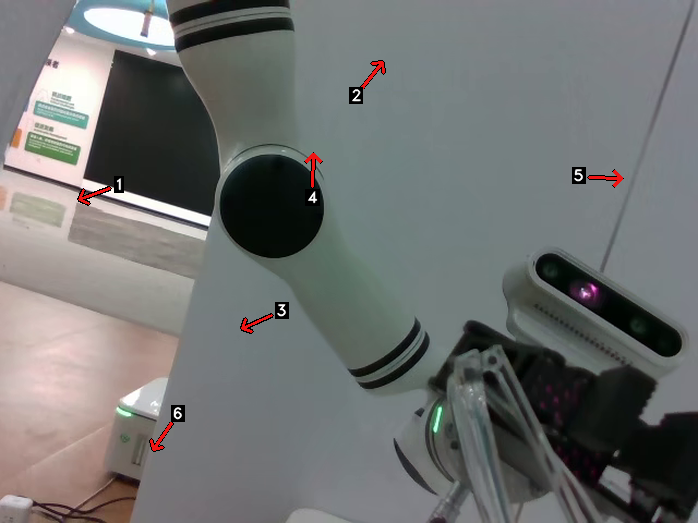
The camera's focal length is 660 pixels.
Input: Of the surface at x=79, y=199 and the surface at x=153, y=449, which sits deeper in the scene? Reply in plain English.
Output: Farther: the surface at x=79, y=199
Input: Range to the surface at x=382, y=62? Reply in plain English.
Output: Close to 66.3 cm.
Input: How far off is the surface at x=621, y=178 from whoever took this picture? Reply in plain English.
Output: It's 64.0 cm away.
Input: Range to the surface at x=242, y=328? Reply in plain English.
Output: Roughly 69.0 cm from the viewpoint.
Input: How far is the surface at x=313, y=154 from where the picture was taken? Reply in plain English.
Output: 67.5 cm or so.
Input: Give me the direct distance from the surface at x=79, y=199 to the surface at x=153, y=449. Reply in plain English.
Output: I'd say 367.5 cm.
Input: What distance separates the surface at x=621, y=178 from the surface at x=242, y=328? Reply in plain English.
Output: It's about 40.6 cm.
